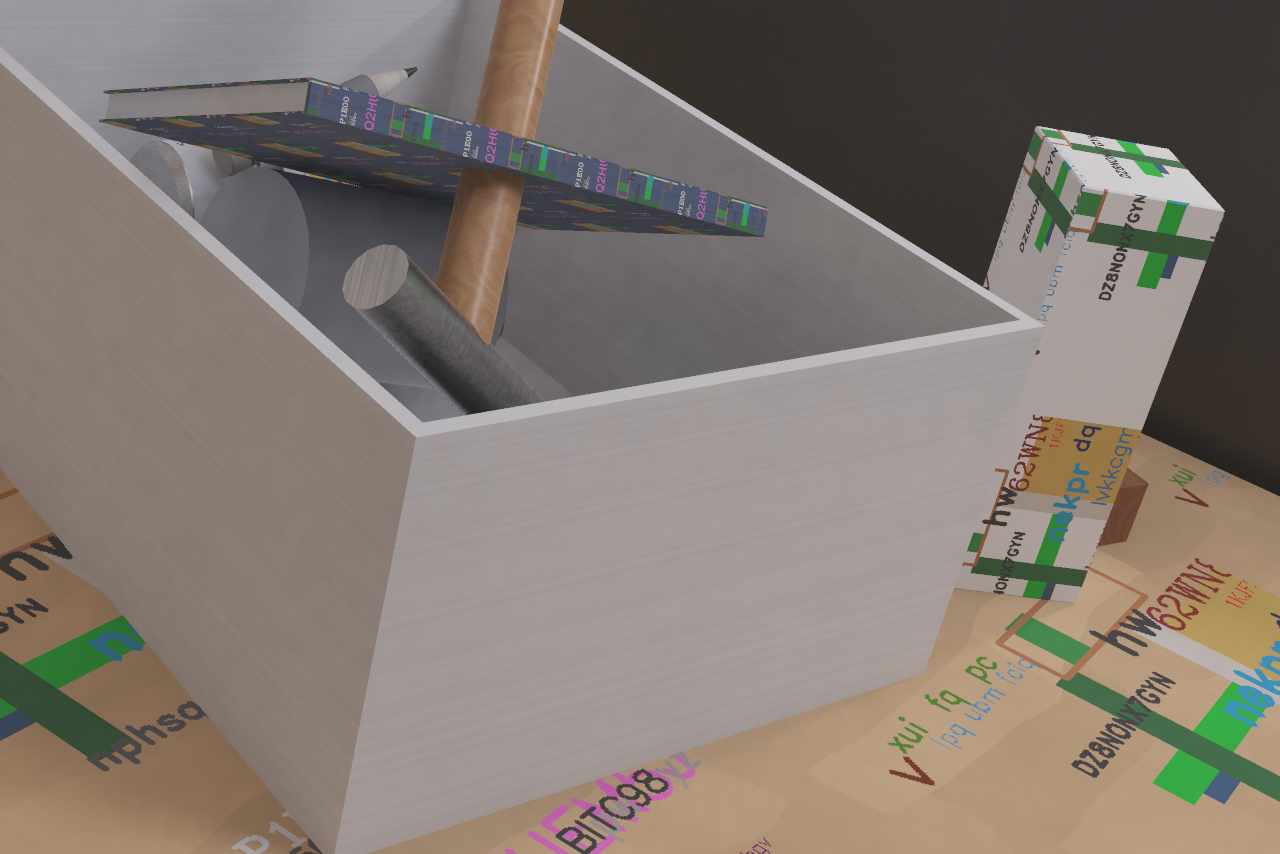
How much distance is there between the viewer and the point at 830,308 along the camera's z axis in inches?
35.46

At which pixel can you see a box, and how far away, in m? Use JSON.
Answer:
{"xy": [1100, 352], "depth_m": 0.914}

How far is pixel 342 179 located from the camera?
904 mm

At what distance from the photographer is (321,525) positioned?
0.682 meters

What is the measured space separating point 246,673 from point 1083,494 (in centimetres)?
40.8

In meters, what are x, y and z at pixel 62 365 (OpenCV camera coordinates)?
(-0.227, -0.024, 0.817)

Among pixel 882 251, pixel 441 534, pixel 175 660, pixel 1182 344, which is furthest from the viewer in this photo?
pixel 1182 344

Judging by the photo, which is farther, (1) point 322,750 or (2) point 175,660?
(2) point 175,660

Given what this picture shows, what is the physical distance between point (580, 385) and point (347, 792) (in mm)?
382

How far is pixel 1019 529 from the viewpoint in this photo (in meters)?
0.956

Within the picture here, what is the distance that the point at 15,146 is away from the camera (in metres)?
0.821

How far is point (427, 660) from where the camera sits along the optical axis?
2.254 feet

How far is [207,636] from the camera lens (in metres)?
0.756

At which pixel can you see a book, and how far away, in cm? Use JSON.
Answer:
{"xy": [422, 155], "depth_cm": 78.2}

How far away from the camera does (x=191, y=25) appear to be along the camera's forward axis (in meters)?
0.973

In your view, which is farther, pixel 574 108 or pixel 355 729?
pixel 574 108

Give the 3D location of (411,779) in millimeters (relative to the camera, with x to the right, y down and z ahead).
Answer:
(-79, 121, 713)

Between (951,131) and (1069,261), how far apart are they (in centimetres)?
32.3

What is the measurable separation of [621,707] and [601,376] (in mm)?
290
